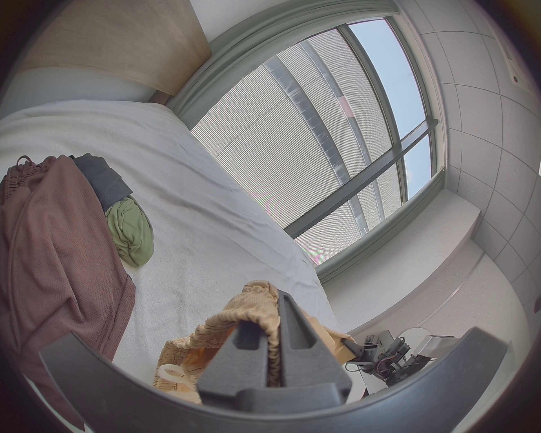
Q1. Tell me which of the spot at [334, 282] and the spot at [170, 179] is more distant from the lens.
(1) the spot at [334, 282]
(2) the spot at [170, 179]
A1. (1)

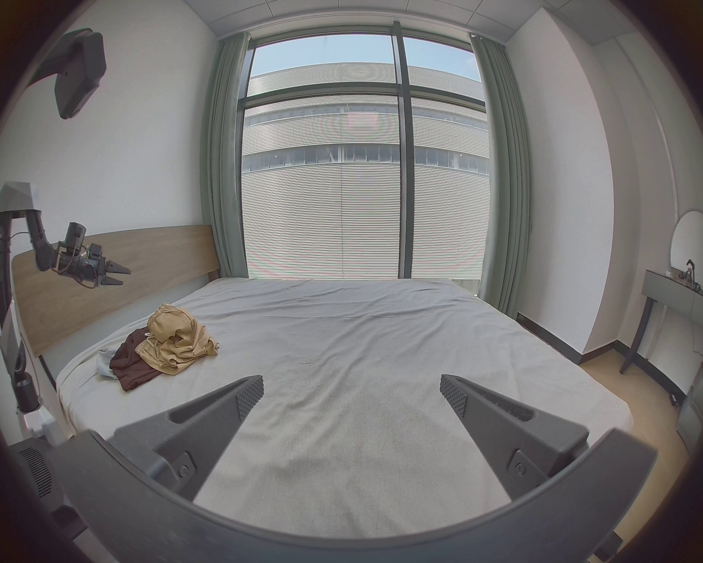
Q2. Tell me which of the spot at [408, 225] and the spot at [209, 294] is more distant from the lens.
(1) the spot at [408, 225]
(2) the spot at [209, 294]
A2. (1)

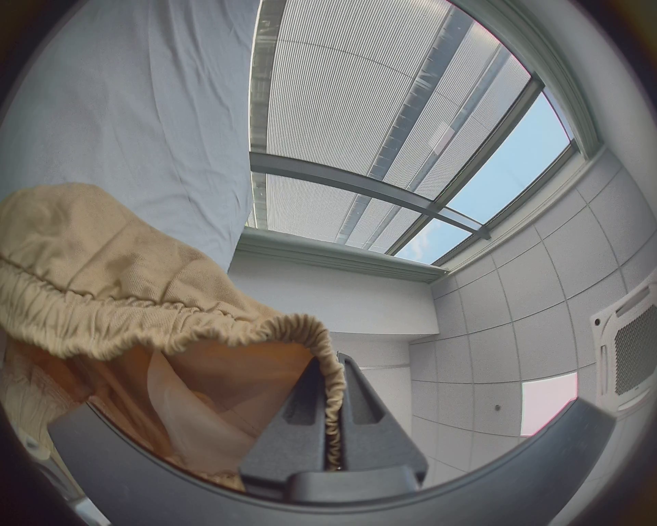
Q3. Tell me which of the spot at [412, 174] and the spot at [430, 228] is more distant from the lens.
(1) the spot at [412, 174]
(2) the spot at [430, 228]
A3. (2)

